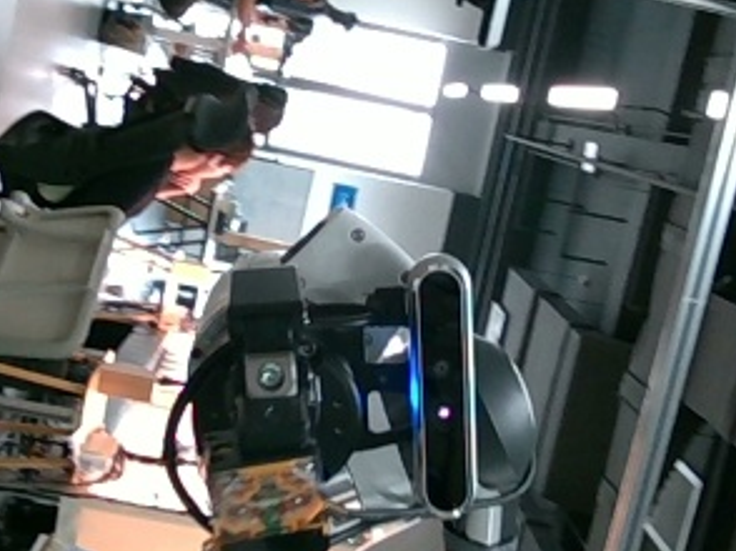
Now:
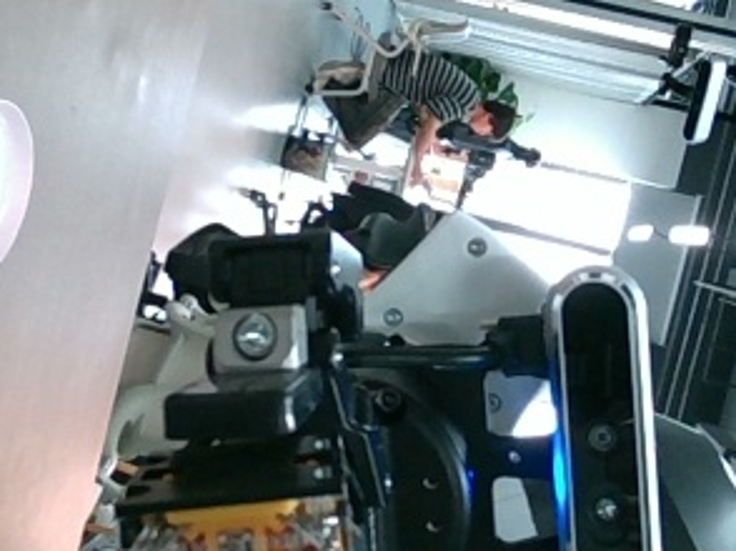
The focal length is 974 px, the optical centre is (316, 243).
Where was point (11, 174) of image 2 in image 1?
out of view
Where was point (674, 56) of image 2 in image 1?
out of view
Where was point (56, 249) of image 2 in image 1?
out of view
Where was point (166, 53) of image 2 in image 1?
out of view
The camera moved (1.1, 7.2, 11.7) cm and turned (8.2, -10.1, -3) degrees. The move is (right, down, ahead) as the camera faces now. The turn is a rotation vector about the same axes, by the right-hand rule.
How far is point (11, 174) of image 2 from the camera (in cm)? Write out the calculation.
In image 1: out of view, so can't triangulate
Depth ~ 100.7 cm
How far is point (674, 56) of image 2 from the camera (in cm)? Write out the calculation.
In image 1: out of view, so can't triangulate
Depth ~ 141.9 cm
